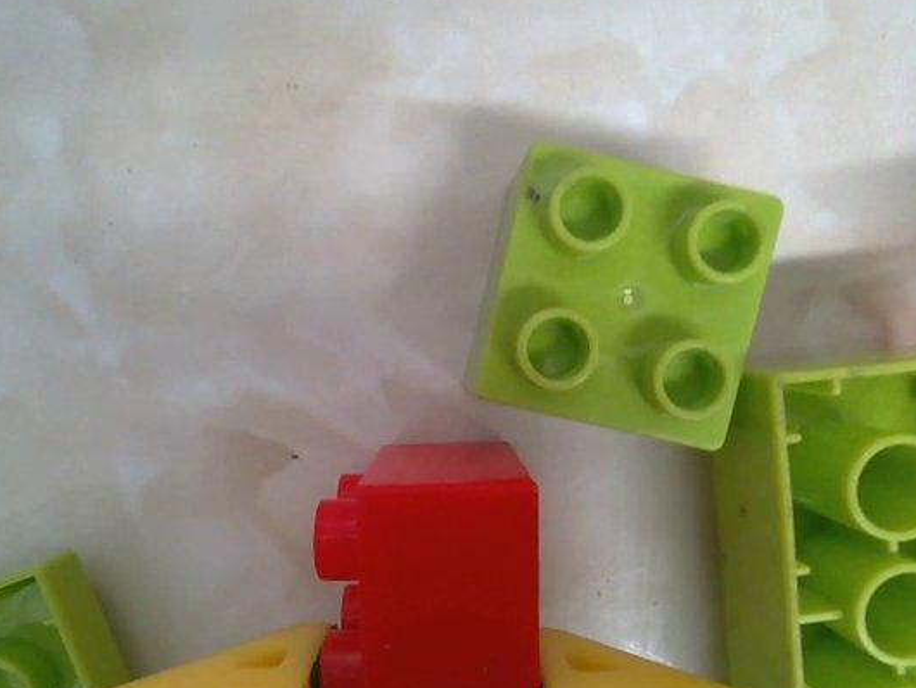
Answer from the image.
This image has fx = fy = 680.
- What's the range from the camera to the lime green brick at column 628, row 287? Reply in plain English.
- I'd estimate 8.0 cm.
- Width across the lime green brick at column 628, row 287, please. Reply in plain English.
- About 3.1 cm.
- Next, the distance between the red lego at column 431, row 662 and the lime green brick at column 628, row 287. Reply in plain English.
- 4.8 cm or so.
